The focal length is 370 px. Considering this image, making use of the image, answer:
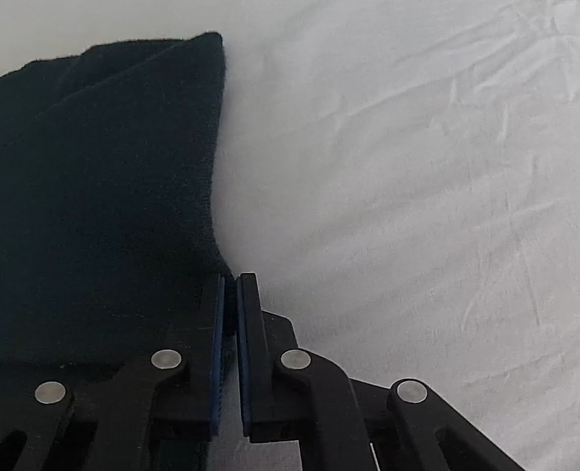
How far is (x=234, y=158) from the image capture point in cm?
17.0

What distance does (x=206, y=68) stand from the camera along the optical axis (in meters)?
0.18

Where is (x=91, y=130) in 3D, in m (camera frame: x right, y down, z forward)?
(-0.104, -0.054, 0.173)

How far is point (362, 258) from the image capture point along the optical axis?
147 millimetres

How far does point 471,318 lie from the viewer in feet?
0.44

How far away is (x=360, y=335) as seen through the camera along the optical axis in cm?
13.7

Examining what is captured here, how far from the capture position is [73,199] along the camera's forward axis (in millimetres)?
160

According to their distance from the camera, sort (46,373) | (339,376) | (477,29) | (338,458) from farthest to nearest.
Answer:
(477,29), (46,373), (339,376), (338,458)

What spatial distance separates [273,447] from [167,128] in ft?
0.49

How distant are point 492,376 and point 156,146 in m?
0.18

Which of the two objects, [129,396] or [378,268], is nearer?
[129,396]

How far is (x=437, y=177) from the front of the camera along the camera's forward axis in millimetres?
154

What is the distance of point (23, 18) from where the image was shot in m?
0.27

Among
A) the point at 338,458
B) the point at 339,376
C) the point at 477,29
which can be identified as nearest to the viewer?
the point at 338,458

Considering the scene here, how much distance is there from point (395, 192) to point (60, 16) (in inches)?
12.71

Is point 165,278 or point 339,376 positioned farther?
point 165,278

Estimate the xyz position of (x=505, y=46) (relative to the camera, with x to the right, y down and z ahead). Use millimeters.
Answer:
(133, -104, 176)

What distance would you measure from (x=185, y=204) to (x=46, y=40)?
0.24 meters

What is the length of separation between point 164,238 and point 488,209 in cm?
13.9

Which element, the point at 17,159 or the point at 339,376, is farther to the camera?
the point at 17,159

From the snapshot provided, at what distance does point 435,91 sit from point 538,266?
9.7 centimetres

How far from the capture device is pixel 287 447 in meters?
0.12

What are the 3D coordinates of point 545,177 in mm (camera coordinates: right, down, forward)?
(124, -23, 149)
